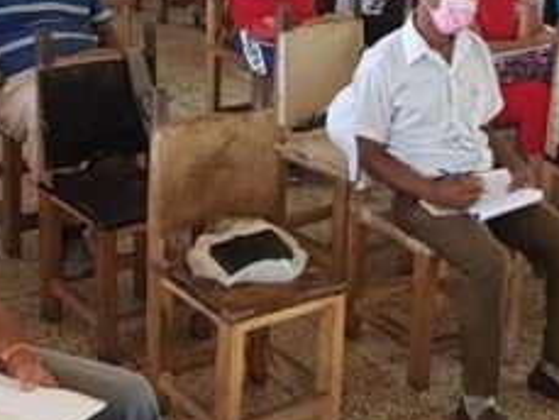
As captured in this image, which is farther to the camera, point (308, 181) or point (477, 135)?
point (308, 181)

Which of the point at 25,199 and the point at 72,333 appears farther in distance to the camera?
the point at 25,199

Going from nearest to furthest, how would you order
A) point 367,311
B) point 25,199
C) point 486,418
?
point 486,418 → point 367,311 → point 25,199

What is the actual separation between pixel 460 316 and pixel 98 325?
2.91ft

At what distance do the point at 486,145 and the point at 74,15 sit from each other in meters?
1.27

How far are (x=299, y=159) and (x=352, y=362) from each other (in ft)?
1.75

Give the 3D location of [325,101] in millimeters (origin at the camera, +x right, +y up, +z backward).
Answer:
(126, 292, -3469)

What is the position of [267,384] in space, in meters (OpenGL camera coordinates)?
(-0.03, -0.43, -3.17)

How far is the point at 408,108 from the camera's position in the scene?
9.67 feet

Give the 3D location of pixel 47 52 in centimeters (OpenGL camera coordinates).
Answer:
(-56, 38, -321)

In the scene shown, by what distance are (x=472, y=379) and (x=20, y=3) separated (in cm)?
164

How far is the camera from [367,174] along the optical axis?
3.01 meters

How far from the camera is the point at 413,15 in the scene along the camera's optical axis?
298 cm

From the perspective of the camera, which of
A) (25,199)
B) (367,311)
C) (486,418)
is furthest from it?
(25,199)

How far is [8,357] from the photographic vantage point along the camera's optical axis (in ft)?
7.08

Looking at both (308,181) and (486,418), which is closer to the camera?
(486,418)

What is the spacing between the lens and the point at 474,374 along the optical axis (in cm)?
290

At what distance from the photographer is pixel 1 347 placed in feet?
7.15

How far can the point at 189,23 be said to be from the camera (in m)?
6.38

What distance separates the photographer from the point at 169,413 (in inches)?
119

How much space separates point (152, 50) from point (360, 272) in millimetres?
789

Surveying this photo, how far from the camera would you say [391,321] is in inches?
134

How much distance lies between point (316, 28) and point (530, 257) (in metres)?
0.86
